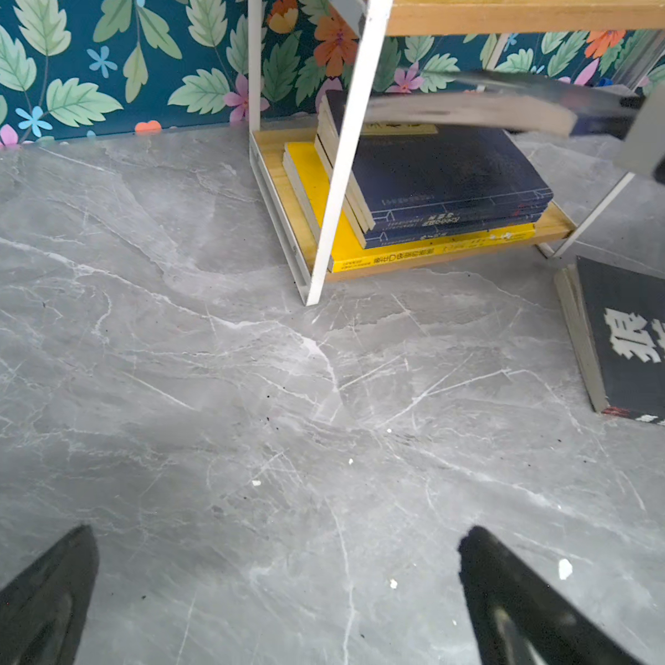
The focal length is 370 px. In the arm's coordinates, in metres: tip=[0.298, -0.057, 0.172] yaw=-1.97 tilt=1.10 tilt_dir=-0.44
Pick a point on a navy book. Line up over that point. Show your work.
Navy book: pixel (429, 172)
Going straight down, the gripper lands at: (262, 590)
Gap right in the picture ~ 0.130 m
Gap up in the picture ~ 0.276 m
Picture right, in the arm's axes = (cos(yaw), sin(yaw)) = (cos(-1.97), sin(-1.97)) = (-0.389, -0.921)
Picture up, in the arm's axes = (-sin(yaw), cos(yaw)) = (0.921, -0.389)
Move = gap right * picture right + gap up * picture up = 0.130 * (-0.389, -0.921) + 0.276 * (0.921, -0.389) = (0.204, -0.227) m
New position = tip + move = (0.298, -0.057) + (0.204, -0.227) = (0.502, -0.284) m
Distance to move = sqrt(0.204**2 + (-0.227)**2) = 0.305 m
Lined up before the move (within 0.02 m)? 0.305 >= 0.02, so no
